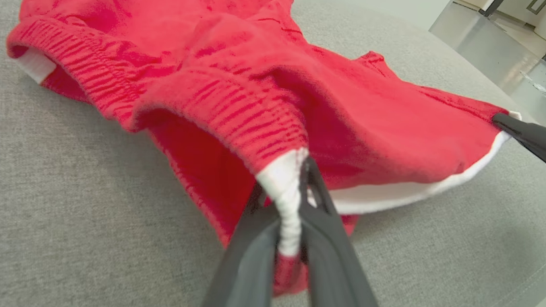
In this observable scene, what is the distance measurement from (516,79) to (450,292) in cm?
315.8

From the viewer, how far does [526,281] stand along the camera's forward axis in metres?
0.264

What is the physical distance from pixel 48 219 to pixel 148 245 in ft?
0.141

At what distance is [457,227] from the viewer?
0.258 meters

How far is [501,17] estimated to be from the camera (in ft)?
13.475

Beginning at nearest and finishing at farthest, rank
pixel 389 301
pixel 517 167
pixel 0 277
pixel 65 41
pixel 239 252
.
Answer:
1. pixel 239 252
2. pixel 0 277
3. pixel 65 41
4. pixel 389 301
5. pixel 517 167

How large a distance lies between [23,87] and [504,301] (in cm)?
34.6

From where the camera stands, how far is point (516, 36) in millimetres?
3932

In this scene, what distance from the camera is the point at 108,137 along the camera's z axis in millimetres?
174

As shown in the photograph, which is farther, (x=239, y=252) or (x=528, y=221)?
(x=528, y=221)

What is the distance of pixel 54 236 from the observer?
5.42 inches

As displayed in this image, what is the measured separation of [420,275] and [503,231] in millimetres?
127

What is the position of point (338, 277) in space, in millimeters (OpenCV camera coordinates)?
(13, 25, 65)

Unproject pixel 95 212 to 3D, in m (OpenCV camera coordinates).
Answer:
(-0.081, 0.027, 0.150)

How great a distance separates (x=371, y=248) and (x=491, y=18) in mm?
5095

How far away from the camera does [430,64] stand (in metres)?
0.493

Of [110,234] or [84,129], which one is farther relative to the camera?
[84,129]

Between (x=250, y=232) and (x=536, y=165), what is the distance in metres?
0.460

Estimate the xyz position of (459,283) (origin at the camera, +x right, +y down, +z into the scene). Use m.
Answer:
(0.131, 0.092, 0.228)

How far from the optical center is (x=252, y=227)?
77 mm

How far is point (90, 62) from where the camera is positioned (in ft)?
0.470

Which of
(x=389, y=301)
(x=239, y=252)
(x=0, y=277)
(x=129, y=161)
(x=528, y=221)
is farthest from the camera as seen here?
(x=528, y=221)
